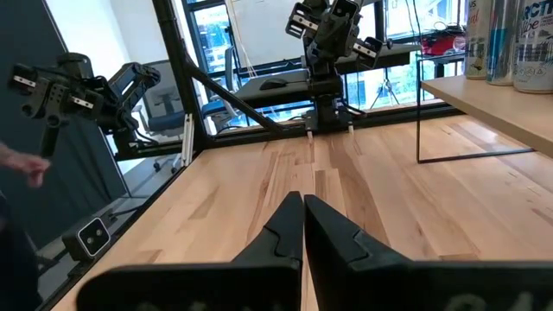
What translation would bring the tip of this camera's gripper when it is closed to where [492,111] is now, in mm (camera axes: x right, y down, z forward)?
(194, -62, 161)

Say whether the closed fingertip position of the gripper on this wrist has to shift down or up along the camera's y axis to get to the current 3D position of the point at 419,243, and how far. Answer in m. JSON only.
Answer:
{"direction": "down", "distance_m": 0.085}

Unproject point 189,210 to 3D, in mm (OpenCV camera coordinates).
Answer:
(-163, 97, 493)

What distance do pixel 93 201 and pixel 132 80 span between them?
2.00m

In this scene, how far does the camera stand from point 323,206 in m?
0.09

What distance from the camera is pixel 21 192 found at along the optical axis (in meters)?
1.88

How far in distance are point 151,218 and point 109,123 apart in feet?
1.44

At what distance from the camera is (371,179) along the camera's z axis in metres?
0.48

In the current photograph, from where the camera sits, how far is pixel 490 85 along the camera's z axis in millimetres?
358

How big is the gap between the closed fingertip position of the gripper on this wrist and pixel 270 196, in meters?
0.39

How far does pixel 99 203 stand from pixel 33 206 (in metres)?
0.52

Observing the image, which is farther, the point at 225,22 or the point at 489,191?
the point at 225,22

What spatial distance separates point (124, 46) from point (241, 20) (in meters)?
1.39

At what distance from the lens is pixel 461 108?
0.32 m

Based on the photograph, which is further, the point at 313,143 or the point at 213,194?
the point at 313,143

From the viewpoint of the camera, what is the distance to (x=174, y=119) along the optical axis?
3.11m

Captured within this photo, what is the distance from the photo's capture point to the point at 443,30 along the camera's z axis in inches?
98.26

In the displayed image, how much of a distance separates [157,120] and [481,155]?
322.1 cm

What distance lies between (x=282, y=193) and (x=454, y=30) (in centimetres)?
272.6

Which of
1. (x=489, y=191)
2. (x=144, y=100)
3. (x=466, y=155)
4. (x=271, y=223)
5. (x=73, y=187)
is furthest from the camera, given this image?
(x=144, y=100)

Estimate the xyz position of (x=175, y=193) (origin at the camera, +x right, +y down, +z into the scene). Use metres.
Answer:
(-0.215, 0.077, 0.566)

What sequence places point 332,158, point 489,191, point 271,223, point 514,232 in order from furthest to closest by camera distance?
point 332,158 > point 489,191 > point 514,232 > point 271,223

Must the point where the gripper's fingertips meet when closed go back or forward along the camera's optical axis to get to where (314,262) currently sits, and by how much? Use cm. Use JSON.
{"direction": "back", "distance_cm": 2.4}

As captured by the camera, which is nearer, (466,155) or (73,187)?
(466,155)

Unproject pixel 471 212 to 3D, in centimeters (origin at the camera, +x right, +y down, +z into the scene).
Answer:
(24.5, 7.5, 36.0)

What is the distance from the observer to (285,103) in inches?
45.48

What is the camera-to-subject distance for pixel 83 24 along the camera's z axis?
2.71 m
